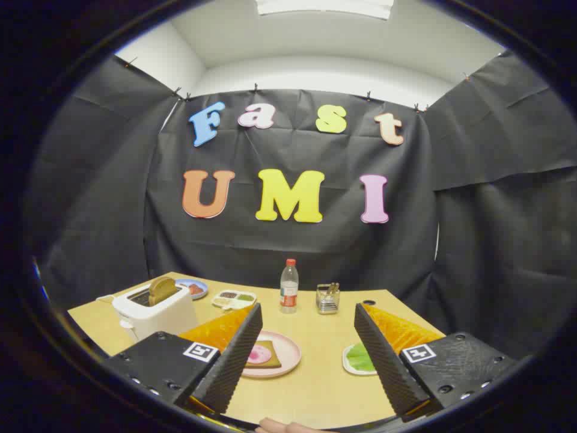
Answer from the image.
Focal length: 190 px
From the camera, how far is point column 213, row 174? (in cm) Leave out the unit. 104.0
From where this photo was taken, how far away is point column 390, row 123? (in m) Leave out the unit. 1.014
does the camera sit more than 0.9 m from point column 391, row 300 no
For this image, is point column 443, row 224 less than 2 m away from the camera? yes
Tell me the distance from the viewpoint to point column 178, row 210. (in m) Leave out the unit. 1.007
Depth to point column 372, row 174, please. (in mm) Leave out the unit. 1016
